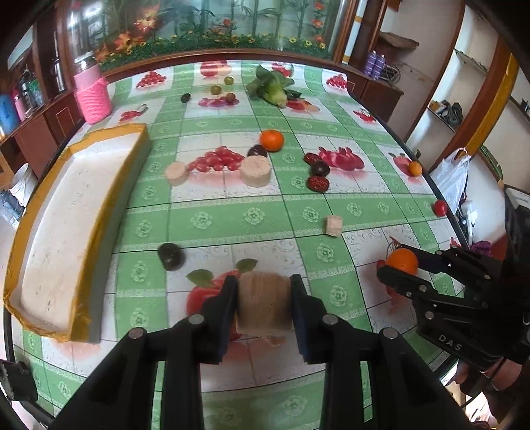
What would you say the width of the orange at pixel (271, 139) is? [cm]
approximately 3 cm

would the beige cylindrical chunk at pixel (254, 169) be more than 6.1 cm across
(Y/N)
N

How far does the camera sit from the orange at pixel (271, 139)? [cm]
approximately 27 cm

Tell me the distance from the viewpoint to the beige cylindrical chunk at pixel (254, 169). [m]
approximately 0.23 m

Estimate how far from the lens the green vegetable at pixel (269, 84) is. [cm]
approximately 36 cm

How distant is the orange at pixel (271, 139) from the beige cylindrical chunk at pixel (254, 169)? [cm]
approximately 7 cm

